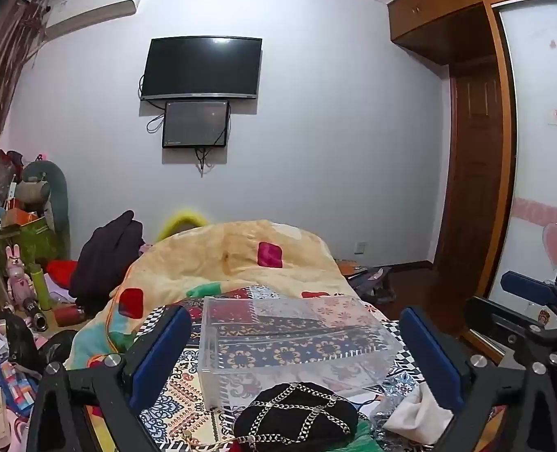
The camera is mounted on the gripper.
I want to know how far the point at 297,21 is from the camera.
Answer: Approximately 53.9 inches.
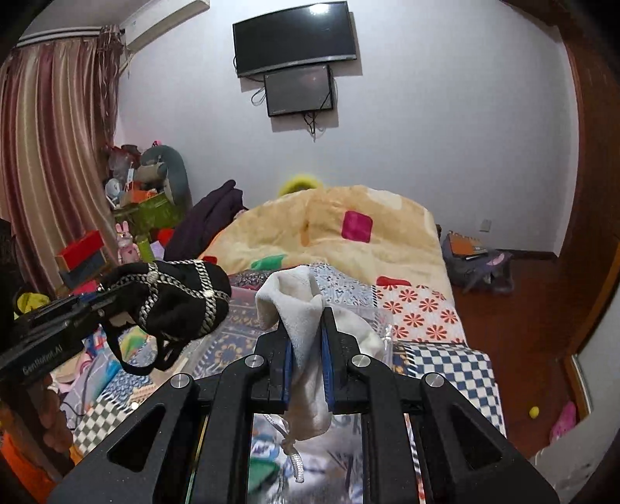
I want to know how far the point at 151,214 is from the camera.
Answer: Approximately 55.7 inches.
